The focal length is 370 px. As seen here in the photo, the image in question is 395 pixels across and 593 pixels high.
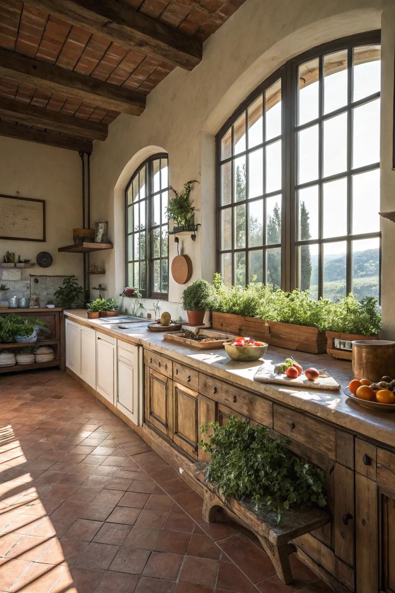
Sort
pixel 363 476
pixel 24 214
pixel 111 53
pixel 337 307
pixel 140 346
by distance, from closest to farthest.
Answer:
1. pixel 363 476
2. pixel 337 307
3. pixel 140 346
4. pixel 111 53
5. pixel 24 214

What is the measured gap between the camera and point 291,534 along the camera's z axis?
5.08 feet

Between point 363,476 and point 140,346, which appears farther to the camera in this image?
point 140,346

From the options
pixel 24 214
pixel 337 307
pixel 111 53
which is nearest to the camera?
pixel 337 307

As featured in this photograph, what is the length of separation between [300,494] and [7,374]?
5363 millimetres

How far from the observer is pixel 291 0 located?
9.14 ft

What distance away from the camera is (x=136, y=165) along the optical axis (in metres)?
5.53

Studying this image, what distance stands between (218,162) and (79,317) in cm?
278

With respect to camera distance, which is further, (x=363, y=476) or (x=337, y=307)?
(x=337, y=307)

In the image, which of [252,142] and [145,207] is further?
[145,207]

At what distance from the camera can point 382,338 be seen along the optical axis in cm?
220

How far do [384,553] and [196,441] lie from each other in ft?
4.57

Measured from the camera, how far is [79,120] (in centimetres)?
585

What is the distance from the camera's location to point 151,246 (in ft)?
17.1

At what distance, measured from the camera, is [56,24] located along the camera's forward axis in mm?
3637

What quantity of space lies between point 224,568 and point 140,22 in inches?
166

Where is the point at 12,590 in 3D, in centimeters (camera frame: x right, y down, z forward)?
(-87, 138, 176)

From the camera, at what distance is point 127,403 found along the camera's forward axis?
367cm

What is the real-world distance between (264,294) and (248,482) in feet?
5.33

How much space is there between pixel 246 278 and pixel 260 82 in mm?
1767

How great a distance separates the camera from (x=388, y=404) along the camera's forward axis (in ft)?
4.76

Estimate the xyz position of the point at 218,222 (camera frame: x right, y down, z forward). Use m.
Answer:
(0.22, -0.78, 3.93)

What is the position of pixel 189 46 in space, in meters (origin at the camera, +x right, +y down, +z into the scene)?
(-0.08, -2.47, 3.69)
